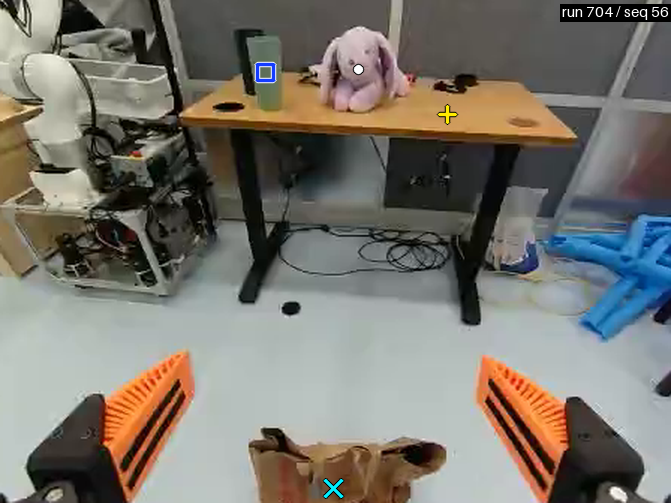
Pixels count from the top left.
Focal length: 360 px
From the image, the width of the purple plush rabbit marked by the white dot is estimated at 241 millimeters.
